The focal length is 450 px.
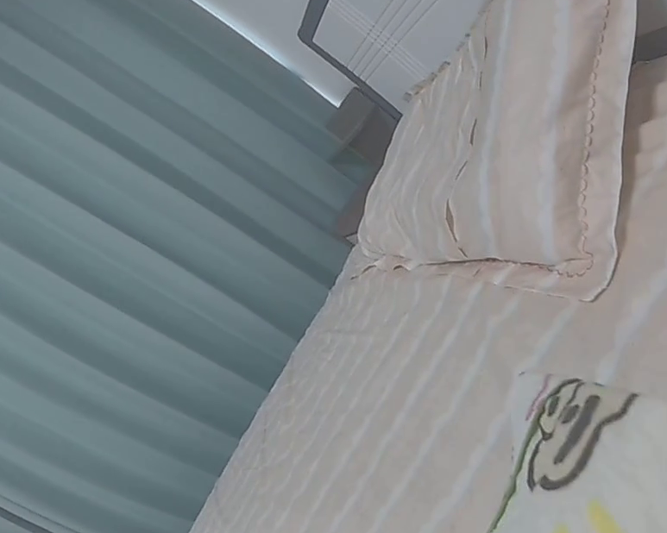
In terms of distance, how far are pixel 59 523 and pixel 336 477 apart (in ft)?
4.658

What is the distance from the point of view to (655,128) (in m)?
0.397

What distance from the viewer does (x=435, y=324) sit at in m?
0.559

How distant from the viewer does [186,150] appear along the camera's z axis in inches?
57.37

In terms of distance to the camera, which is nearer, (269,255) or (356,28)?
(356,28)

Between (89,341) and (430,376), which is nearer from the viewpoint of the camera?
(430,376)

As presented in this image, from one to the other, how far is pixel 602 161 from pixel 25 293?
1569 millimetres

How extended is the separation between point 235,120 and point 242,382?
0.856 metres

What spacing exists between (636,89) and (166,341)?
140.1 cm

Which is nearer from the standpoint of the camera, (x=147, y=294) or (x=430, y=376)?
(x=430, y=376)

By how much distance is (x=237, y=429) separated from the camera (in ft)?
4.870

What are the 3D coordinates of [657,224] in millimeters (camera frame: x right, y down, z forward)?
(270, -50, 325)

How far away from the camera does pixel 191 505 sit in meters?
1.446

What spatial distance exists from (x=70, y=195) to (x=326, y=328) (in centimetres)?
95.3

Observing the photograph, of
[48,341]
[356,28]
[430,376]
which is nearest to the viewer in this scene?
[430,376]

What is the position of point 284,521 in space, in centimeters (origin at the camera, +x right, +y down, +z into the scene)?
(-8.9, 38.0, 61.6)

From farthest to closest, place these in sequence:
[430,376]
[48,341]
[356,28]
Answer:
[48,341] → [356,28] → [430,376]

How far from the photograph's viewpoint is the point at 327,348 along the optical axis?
0.930 m

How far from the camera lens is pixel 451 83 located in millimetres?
729

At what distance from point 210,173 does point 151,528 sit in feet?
4.044

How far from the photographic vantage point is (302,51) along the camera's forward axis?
51.89 inches

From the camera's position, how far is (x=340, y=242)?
1593 mm

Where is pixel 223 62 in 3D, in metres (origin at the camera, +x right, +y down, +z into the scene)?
(-0.368, -0.669, 1.476)
